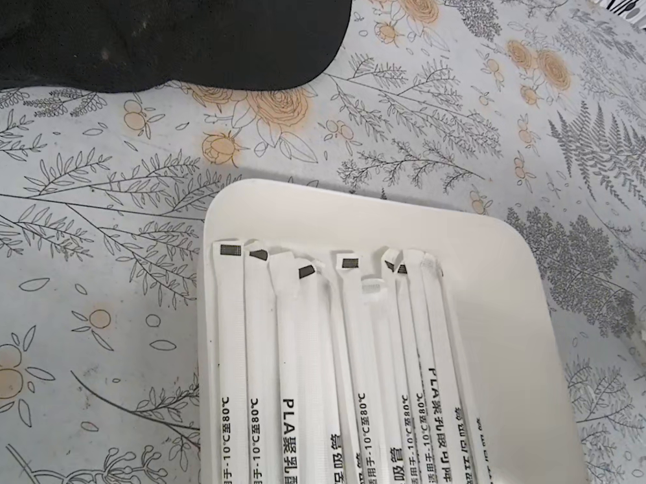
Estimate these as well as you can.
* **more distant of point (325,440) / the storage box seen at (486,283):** The storage box seen at (486,283)
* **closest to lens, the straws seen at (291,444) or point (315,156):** The straws seen at (291,444)
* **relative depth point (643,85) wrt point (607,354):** 186 millimeters
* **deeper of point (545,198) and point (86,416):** Point (545,198)
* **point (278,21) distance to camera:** 254 millimeters
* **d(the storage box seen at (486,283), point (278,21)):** 178 millimeters
